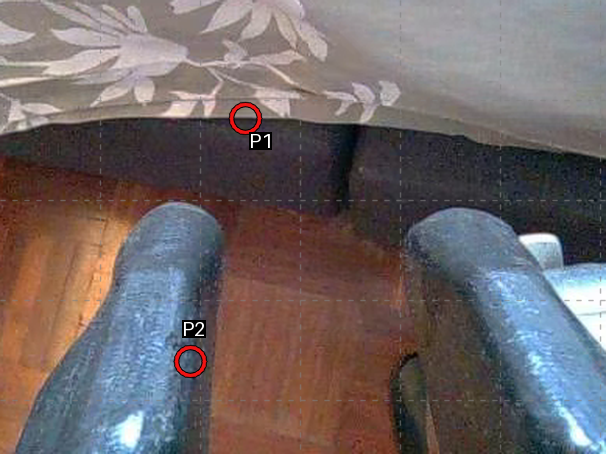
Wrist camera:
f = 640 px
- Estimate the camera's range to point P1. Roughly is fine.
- ~36 centimeters
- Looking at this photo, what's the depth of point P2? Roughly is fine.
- ~6 centimeters
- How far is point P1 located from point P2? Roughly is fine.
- ~31 centimeters
